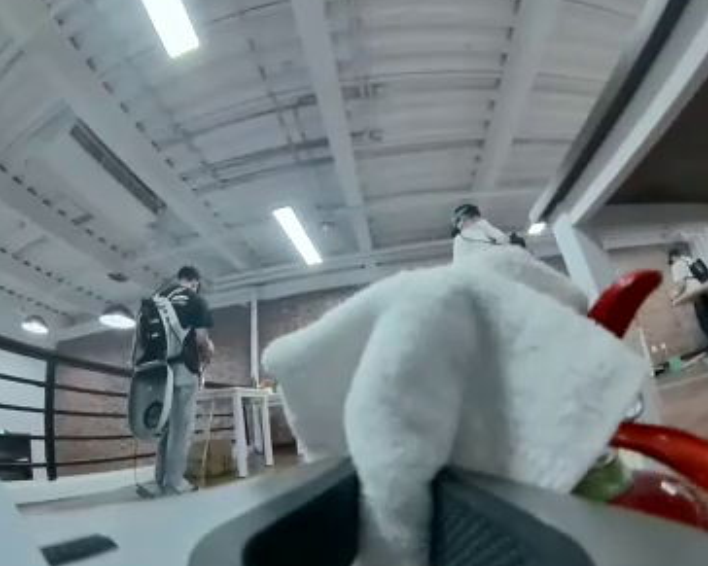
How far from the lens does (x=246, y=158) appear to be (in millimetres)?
2878

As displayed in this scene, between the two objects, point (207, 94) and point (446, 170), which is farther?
point (446, 170)

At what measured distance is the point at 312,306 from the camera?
177.12 inches

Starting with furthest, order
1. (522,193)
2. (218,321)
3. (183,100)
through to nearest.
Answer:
1. (218,321)
2. (522,193)
3. (183,100)

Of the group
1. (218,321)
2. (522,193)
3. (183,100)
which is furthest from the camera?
(218,321)

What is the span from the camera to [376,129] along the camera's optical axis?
2.71 m

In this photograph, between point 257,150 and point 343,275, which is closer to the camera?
point 257,150

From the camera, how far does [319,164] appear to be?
3058mm

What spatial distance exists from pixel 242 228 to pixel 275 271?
0.76m

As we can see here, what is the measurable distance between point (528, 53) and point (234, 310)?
4.82m

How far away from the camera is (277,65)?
205.0cm

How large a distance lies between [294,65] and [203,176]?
1.54 metres

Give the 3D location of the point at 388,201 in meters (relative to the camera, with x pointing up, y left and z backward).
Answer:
(1.038, -0.413, -3.647)

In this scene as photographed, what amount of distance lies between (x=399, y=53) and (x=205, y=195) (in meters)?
2.50

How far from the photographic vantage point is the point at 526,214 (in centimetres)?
399.6

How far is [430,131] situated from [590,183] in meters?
2.82

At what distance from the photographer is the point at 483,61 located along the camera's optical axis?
2.02 metres

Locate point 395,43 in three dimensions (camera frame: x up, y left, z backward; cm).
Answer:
(185.0, -25.6, -193.4)

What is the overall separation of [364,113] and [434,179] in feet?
4.19

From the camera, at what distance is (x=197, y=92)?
2143 millimetres

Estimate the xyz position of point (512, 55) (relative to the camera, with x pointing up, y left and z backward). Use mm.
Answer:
(1912, -1210, -1881)

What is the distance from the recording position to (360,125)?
104.40 inches

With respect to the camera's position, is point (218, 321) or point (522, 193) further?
point (218, 321)
